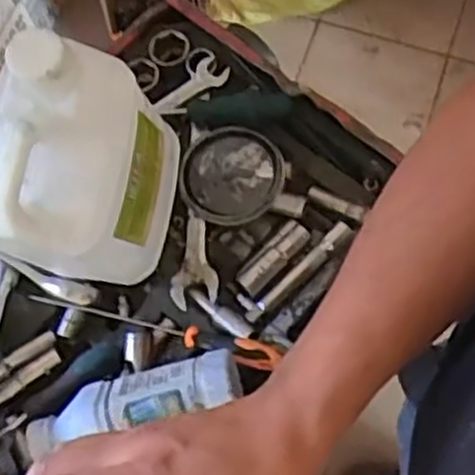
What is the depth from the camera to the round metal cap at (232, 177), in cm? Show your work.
Edges: (179, 178), (285, 178)
Real size across the line of sight: about 10.2 cm
Apparent size = 285 - 179 = 106 px
Focal length: about 780 px
Depth = focal length * real size / apparent size = 780 * 10.2 / 106 = 75.1 cm
